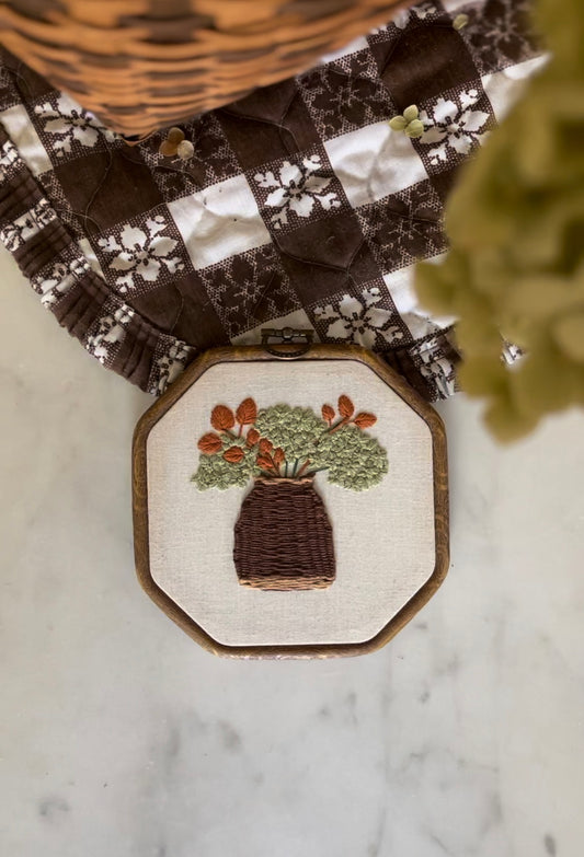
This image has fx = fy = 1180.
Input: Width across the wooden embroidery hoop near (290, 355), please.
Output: 0.151 metres
